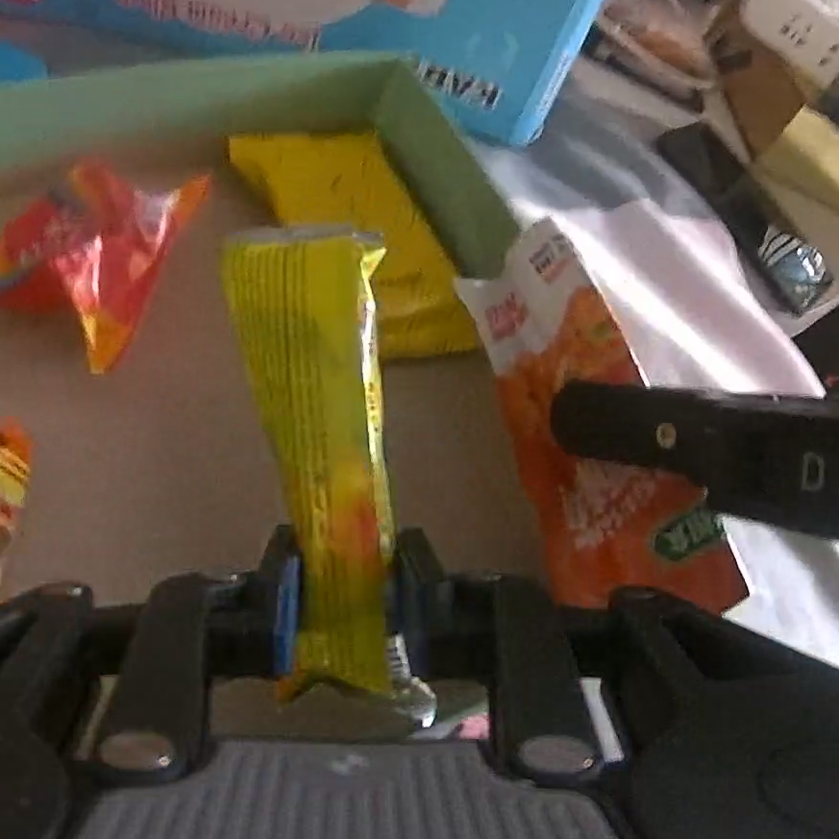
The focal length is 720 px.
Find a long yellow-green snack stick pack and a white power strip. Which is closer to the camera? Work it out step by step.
Long yellow-green snack stick pack: at (327, 417), depth: about 14.0 cm
White power strip: at (808, 29), depth: about 44.4 cm
Comparison: 14.0 < 44.4
Closer to the camera: long yellow-green snack stick pack
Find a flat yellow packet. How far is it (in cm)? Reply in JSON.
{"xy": [337, 187], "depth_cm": 28.0}
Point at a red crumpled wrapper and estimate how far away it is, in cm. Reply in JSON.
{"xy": [92, 256], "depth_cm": 21.8}
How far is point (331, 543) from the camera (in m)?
0.135
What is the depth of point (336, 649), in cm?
13.2
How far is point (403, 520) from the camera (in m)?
0.236
